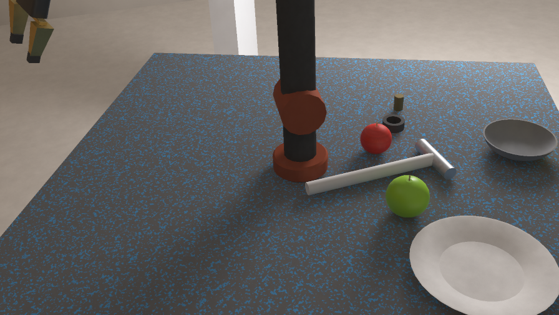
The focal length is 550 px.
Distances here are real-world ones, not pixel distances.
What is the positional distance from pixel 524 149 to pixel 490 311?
0.460 meters

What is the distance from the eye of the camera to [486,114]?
1.247 metres

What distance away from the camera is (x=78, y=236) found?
0.964 meters

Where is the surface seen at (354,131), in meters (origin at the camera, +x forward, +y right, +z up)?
(1.210, 0.165, 0.057)

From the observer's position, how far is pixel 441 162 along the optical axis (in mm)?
1058

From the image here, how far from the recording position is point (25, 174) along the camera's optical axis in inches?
87.31

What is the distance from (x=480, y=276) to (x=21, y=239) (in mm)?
773

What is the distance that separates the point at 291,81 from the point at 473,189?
15.63 inches

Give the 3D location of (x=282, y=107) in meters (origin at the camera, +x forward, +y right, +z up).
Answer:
(0.974, 0.006, 0.088)

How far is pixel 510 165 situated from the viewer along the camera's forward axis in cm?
108.0

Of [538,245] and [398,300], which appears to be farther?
[538,245]

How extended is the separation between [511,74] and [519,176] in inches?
17.84

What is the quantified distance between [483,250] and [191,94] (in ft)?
2.643

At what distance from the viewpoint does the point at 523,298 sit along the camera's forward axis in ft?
2.621

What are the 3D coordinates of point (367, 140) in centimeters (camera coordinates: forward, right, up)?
(110.4, 17.8, 3.5)

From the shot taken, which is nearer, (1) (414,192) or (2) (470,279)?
(2) (470,279)

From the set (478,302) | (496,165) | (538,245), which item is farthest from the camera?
(496,165)

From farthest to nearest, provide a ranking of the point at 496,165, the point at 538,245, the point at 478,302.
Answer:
the point at 496,165
the point at 538,245
the point at 478,302

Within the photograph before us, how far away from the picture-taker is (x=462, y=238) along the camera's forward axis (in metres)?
0.910

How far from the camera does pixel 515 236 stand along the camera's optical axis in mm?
896

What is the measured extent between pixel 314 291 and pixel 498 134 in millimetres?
575

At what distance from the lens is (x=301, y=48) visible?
929mm
